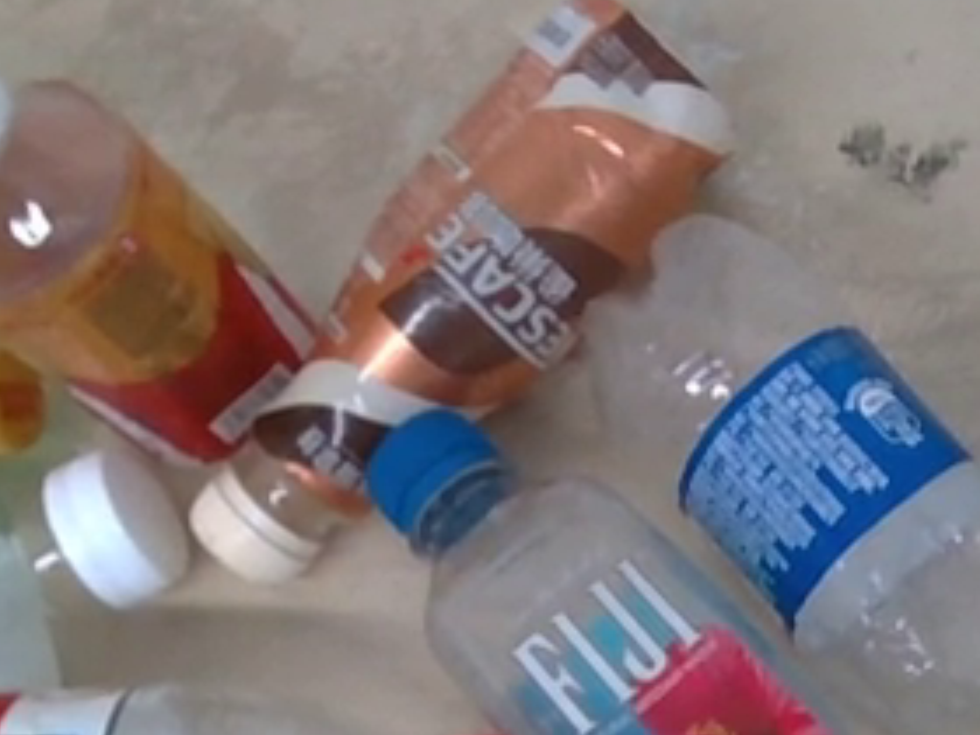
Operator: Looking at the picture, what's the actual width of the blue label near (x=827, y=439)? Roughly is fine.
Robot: roughly 5 centimetres
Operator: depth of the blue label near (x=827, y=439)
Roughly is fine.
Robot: roughly 28 centimetres
